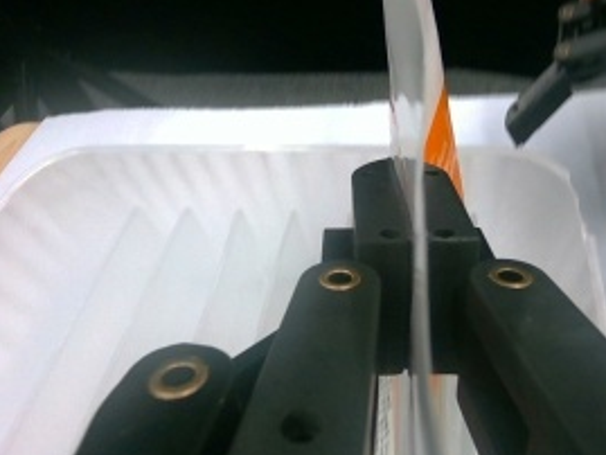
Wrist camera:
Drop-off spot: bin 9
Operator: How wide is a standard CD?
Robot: A standard CD is 12 centimetres across.
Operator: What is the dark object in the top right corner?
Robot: Part of another black gripper or robot arm
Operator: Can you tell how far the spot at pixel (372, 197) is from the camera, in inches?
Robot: 4
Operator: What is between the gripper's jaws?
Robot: A thin white and orange packet
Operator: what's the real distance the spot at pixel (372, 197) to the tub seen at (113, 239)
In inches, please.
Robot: 8
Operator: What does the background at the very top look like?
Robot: Dark, almost black
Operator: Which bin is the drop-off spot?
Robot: Bin 9
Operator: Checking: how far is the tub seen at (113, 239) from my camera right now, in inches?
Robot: 11
